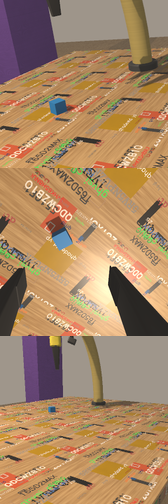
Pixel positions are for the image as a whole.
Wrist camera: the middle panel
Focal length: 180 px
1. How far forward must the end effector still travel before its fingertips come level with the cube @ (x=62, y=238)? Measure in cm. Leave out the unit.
18.6
